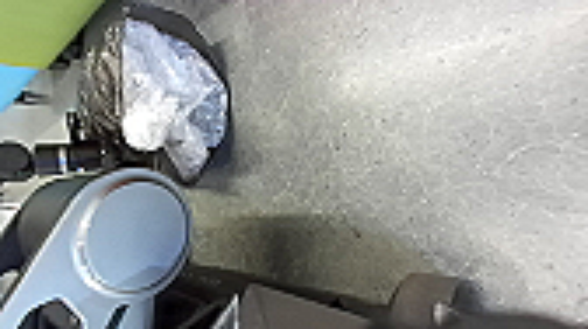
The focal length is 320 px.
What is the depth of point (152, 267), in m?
0.328
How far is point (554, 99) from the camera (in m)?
0.317
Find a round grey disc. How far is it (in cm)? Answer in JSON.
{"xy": [134, 243], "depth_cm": 31.6}
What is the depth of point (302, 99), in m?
0.508
